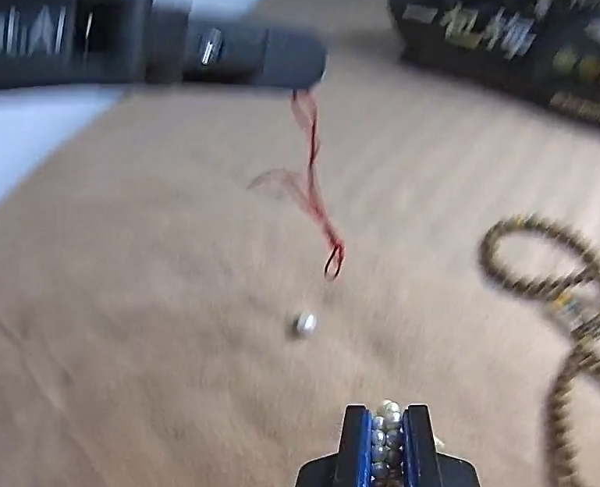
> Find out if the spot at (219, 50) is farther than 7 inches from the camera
nope
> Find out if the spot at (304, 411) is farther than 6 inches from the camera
yep
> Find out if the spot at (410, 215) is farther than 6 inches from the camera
yep
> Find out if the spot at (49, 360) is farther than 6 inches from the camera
yep
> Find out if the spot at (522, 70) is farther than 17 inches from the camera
nope
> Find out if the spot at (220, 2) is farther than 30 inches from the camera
nope
